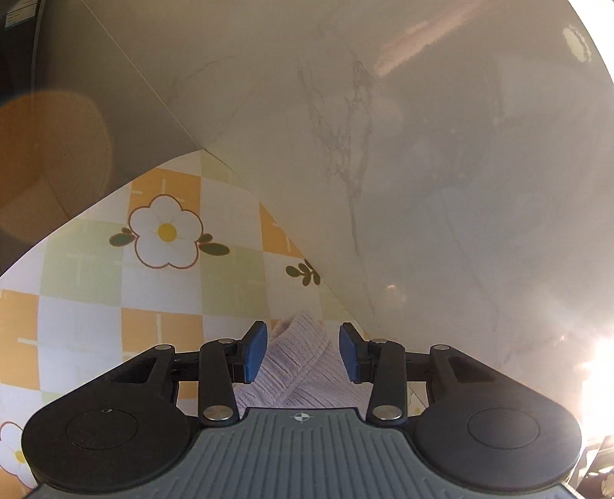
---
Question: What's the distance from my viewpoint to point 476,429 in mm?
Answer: 47 mm.

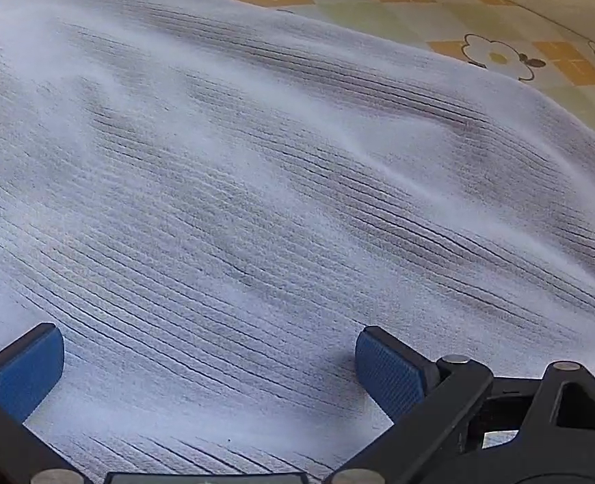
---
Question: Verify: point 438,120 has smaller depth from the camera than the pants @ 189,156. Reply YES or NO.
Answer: NO.

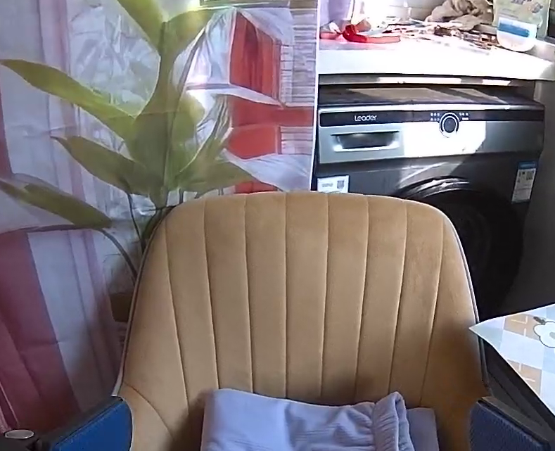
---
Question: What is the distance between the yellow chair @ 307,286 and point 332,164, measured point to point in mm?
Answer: 359 mm.

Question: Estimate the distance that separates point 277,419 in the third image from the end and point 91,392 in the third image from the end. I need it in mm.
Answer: 51 mm.

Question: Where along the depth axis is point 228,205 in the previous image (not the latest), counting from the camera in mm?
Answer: 169 mm.

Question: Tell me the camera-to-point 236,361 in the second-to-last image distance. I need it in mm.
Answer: 141 mm.

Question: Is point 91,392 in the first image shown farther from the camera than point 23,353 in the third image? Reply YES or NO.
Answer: NO.

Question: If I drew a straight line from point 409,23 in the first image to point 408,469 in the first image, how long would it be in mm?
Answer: 204 mm.

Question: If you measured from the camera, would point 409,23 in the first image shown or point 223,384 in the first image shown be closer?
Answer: Point 223,384 in the first image shown.

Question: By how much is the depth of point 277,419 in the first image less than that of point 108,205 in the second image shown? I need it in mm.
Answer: 105 mm.

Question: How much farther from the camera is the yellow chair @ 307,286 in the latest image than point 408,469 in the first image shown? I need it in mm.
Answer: 602 mm.

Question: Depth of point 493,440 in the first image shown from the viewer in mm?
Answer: 42 mm.

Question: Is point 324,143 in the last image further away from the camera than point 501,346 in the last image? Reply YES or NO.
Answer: YES.

